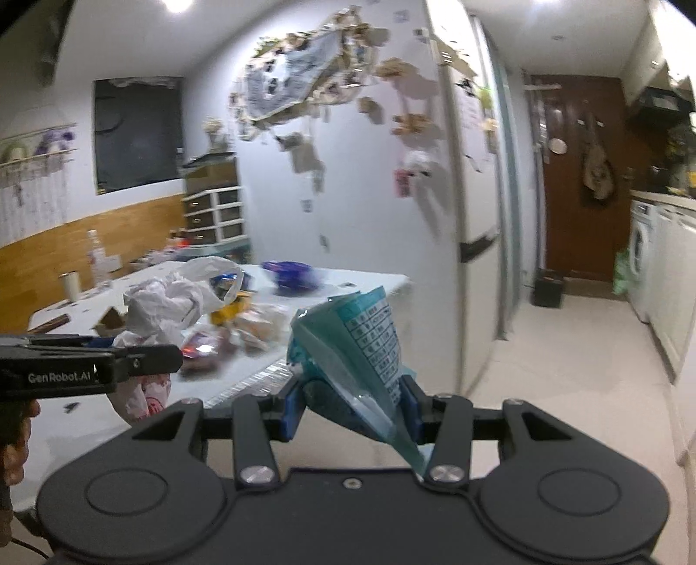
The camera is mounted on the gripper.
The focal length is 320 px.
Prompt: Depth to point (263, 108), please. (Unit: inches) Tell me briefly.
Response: Point (263, 108) sits 52.0 inches from the camera.

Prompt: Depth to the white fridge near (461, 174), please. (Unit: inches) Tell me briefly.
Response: The white fridge near (461, 174) sits 39.2 inches from the camera.

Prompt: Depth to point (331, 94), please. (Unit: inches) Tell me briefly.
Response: Point (331, 94) sits 43.8 inches from the camera.

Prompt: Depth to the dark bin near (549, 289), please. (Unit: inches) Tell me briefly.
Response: The dark bin near (549, 289) sits 82.7 inches from the camera.

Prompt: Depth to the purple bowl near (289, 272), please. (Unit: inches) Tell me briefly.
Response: The purple bowl near (289, 272) sits 23.2 inches from the camera.

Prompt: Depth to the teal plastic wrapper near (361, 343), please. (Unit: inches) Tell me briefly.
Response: The teal plastic wrapper near (361, 343) sits 4.7 inches from the camera.

